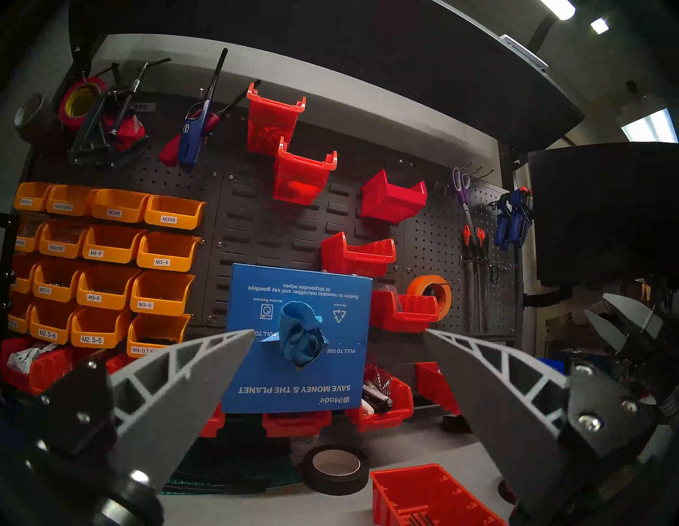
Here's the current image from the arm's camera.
How far away does pixel (564, 275) sit from the point where this was shot in mm?
572mm
What distance separates pixel (274, 486) from the camera in mm?
345mm
Q: distance between pixel (564, 275) and pixel (267, 123) in mm?
762mm
checking depth order, pixel (492, 108) or pixel (368, 485) nearer the camera?
pixel (368, 485)
From the camera, how far is pixel (520, 198) in mm?
701mm
Need the closer of pixel (267, 123) and pixel (429, 194) to the camera.
pixel (267, 123)
I'm wondering how far pixel (274, 486) is from pixel (492, 108). Report lengths in mm.
1062mm
